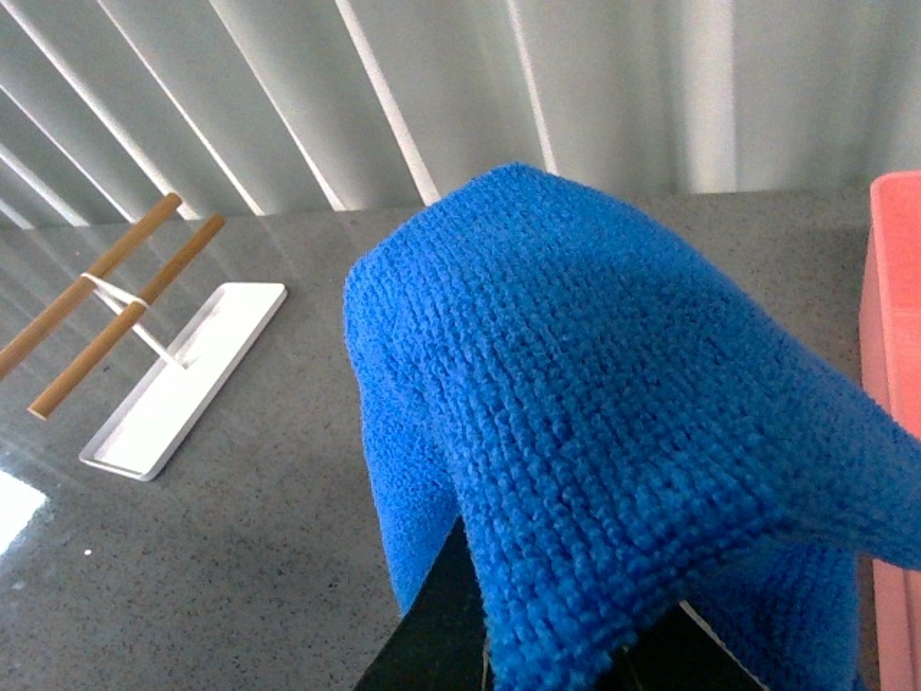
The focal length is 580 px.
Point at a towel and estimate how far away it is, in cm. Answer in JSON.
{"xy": [603, 387], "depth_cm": 6.7}
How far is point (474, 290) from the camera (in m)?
0.079
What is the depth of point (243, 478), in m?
0.484
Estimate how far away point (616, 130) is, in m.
0.550
